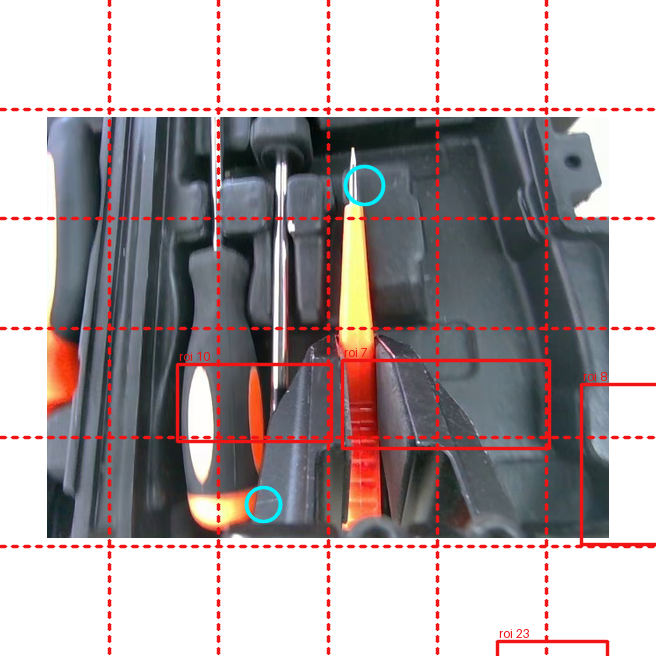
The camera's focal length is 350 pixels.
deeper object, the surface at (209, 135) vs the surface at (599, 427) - The surface at (209, 135)
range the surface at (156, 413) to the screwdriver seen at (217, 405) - 2 cm
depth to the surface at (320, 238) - 11 cm
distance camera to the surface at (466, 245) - 12 cm
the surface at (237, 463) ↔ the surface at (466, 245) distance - 10 cm
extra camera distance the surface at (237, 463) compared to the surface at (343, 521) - 3 cm
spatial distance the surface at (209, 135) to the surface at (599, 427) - 16 cm
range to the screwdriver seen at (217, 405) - 10 cm
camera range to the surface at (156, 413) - 10 cm
